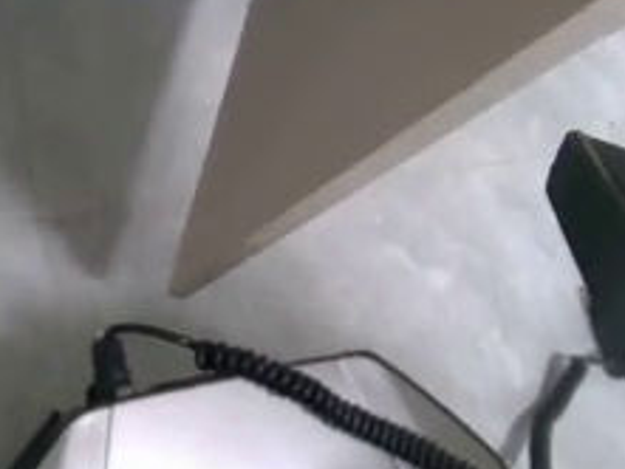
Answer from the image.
Question: If I'm looking through this camera, how far away is the point at [448, 193], in centimetres? Digits only.
Answer: 110.5

Question: From this vantage point, how far off is the point at [179, 399], in centimetres? Digits only.
Answer: 64.1

Question: Given the point at [114, 238] and the point at [533, 334], return the one farther from the camera.
Answer: point at [533, 334]

Question: Depth to the point at [114, 221], please. Use centimetres. Digits only.
Answer: 91.0

Question: In this image, is the point at [190, 29] over 50 cm away from the camera?
Answer: yes

Question: Let me know the depth of the point at [544, 252]. Use centimetres. Digits only.
Answer: 114.4

